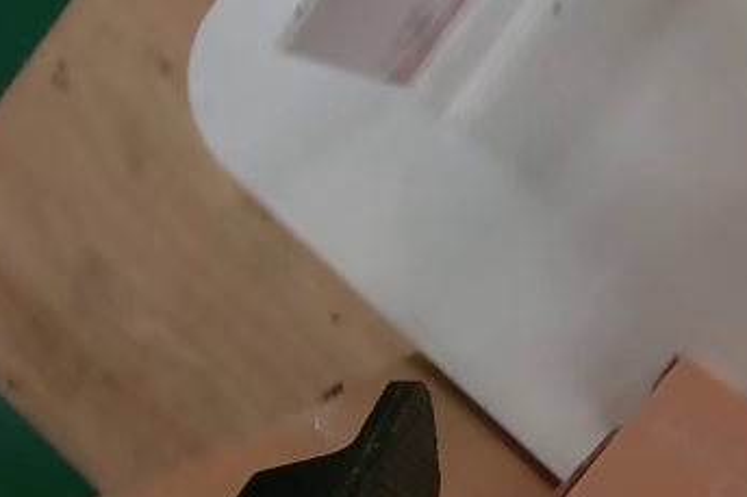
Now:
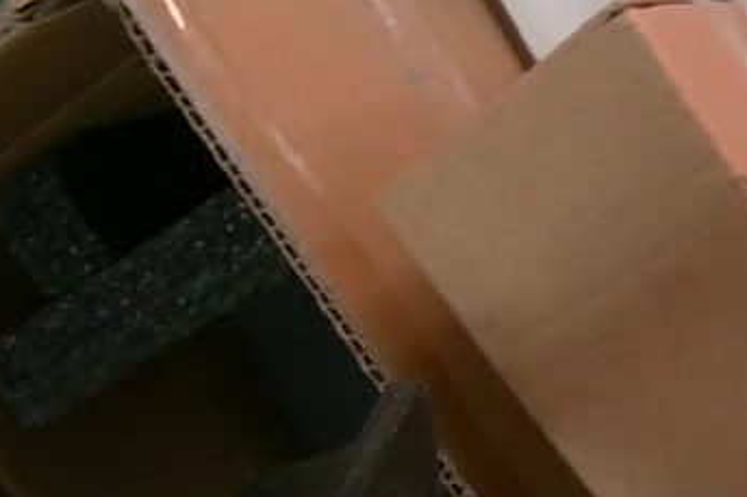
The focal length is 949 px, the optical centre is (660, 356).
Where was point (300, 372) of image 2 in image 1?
out of view
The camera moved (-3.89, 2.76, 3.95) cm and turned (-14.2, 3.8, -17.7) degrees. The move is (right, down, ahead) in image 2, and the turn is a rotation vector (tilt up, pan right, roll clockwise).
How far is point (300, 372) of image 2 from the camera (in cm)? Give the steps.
Match in image 1: out of view, so can't triangulate
Estimated depth ≈ 49.1 cm
